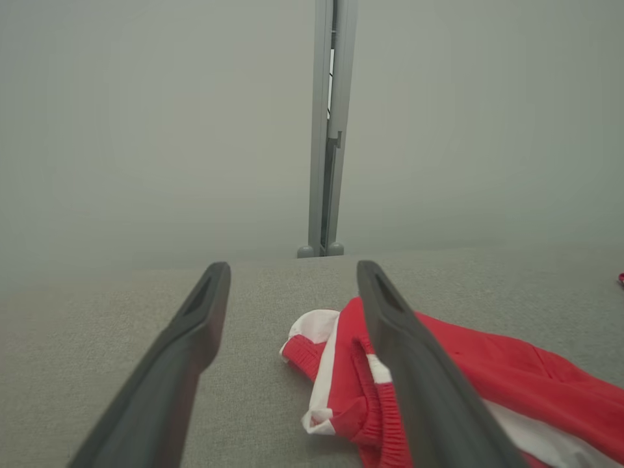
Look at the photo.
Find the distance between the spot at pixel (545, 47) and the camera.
The depth is 25.9 inches.
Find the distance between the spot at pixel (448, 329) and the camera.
The depth is 11.5 inches.
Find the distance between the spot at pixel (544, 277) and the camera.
The depth is 17.0 inches.
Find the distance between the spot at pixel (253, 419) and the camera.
The depth is 9.1 inches.
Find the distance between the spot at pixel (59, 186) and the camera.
The depth is 24.6 inches.
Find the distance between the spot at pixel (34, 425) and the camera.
The depth is 8.7 inches.
